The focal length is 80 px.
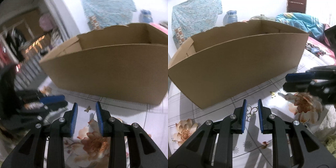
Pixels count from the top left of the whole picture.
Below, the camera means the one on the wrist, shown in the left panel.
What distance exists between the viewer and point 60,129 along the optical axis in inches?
2.59

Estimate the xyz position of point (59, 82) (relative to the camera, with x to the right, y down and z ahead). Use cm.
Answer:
(-7.1, -0.4, 22.3)

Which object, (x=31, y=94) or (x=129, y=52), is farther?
(x=31, y=94)

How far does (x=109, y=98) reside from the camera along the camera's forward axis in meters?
0.159

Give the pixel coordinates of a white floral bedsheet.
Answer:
(164, 129)

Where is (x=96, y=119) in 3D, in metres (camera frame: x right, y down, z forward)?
(0.024, 0.067, 0.139)

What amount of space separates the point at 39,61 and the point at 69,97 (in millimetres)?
134

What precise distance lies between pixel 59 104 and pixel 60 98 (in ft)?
0.080

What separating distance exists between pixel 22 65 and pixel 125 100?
2662 mm

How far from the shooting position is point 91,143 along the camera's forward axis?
4.20 inches

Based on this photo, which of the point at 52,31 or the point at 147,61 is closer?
the point at 147,61

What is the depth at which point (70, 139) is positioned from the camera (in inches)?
4.96

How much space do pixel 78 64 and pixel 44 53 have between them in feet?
6.656

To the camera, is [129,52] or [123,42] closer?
[129,52]

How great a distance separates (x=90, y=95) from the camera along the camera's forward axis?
18.7 centimetres

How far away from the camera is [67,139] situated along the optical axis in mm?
128

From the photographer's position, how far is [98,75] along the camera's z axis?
0.123 m

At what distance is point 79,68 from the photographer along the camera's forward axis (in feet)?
0.436
